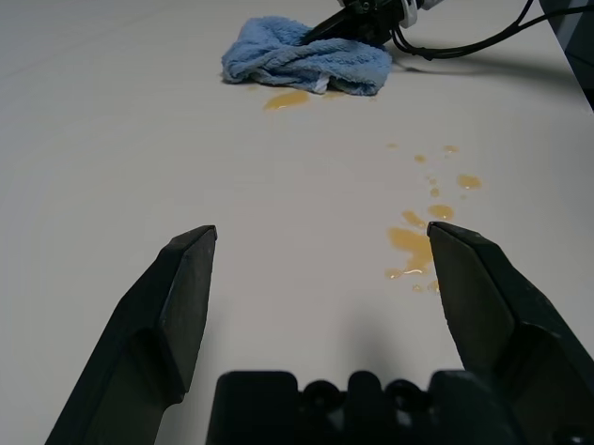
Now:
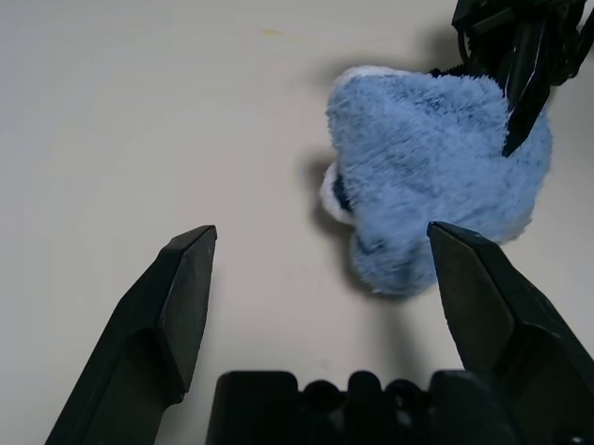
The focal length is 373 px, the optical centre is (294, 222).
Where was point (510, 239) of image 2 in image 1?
hidden
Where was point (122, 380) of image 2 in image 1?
on the gripper
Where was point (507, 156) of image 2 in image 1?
moved
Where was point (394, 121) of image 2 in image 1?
moved
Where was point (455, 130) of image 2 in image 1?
moved
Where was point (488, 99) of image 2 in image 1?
moved
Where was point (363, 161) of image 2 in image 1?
moved
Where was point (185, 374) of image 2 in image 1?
on the gripper
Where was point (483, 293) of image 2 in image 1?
on the gripper
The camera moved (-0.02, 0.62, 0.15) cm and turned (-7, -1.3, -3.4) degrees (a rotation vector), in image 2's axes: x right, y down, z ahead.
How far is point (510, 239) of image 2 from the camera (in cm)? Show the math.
Same point in image 1: hidden, so can't triangulate
Depth ≈ 19.4 cm
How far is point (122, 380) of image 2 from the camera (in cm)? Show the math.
Same point in image 1: it moves with the camera, so can't triangulate
Depth ≈ 6.9 cm
